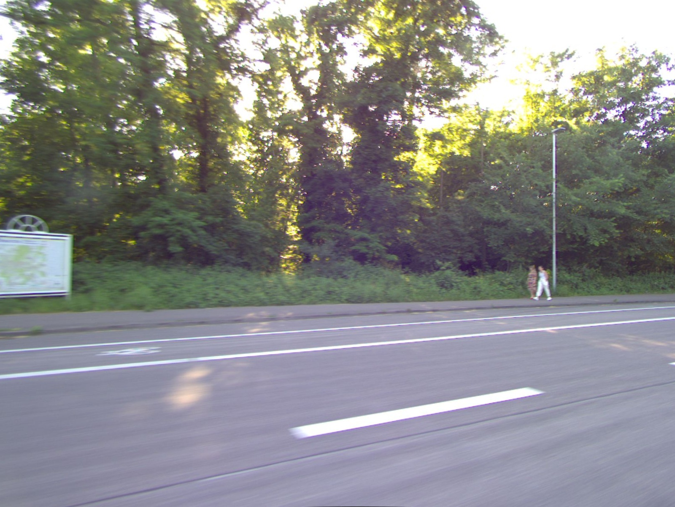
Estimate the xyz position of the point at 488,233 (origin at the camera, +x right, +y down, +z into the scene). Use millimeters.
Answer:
(8262, -1068, 22319)

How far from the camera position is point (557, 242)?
77.0 ft

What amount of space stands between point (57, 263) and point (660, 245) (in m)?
30.9

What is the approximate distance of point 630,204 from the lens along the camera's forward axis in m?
22.6

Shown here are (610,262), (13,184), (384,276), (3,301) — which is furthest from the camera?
(610,262)

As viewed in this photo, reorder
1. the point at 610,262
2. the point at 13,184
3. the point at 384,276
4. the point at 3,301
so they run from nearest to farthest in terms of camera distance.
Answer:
the point at 3,301, the point at 384,276, the point at 13,184, the point at 610,262

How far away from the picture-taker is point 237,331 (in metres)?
9.86

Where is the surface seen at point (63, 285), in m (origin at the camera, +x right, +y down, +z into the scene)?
(-9.63, 1.08, 15.19)

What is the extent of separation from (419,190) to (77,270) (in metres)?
15.2

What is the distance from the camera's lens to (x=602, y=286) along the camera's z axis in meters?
23.0

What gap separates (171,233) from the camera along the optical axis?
20.9 meters

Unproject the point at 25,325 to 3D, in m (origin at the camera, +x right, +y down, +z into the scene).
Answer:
(-7.80, 1.73, 10.82)

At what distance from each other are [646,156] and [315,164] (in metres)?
24.2

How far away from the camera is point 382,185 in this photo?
20.9 meters

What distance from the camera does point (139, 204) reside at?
1954cm

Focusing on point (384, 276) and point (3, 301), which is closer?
point (3, 301)

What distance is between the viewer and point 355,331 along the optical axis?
9.37 meters

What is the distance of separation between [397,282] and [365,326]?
9378 mm

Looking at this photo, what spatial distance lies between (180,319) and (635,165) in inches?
1075

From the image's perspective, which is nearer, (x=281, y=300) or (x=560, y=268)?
(x=281, y=300)

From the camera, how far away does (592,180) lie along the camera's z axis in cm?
2007

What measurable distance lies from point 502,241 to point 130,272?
69.1 ft

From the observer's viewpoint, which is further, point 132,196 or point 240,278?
point 132,196
